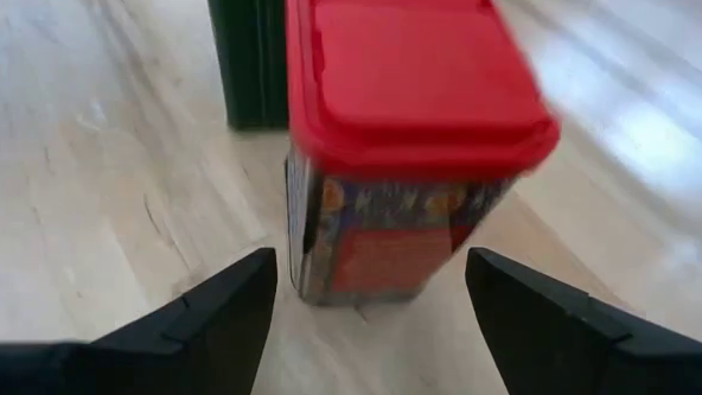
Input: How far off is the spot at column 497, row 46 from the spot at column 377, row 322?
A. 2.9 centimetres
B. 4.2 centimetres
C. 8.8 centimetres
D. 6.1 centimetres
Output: C. 8.8 centimetres
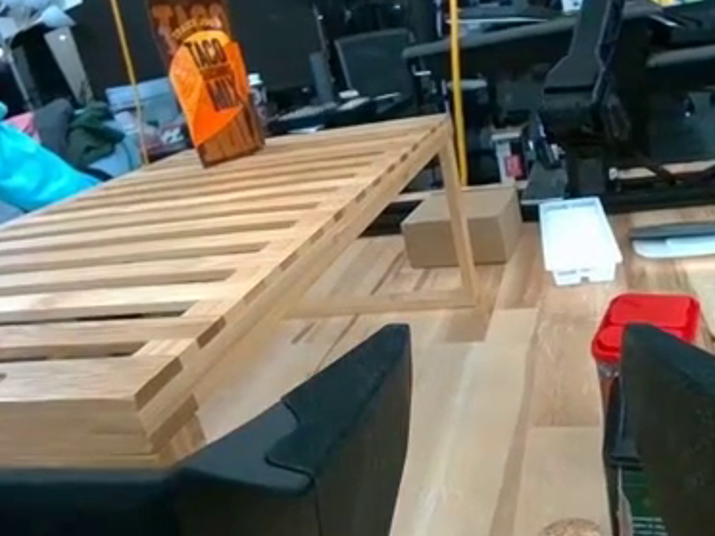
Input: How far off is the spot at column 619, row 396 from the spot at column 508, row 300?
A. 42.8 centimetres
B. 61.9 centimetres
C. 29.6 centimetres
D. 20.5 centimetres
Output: C. 29.6 centimetres
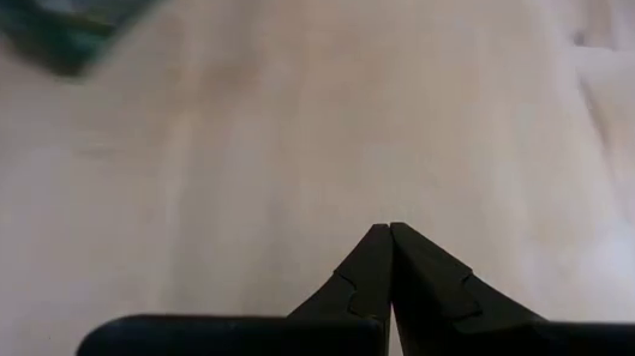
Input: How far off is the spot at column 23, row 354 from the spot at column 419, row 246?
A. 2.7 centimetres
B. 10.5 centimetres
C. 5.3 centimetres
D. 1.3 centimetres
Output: B. 10.5 centimetres
